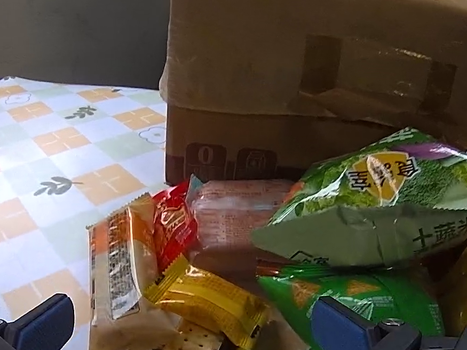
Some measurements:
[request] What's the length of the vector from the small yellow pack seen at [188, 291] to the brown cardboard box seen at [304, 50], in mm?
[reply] 195
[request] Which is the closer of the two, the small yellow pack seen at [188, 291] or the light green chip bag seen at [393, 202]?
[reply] light green chip bag
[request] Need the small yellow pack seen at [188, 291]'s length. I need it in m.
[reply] 0.068
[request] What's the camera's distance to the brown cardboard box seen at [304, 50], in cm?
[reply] 27.9
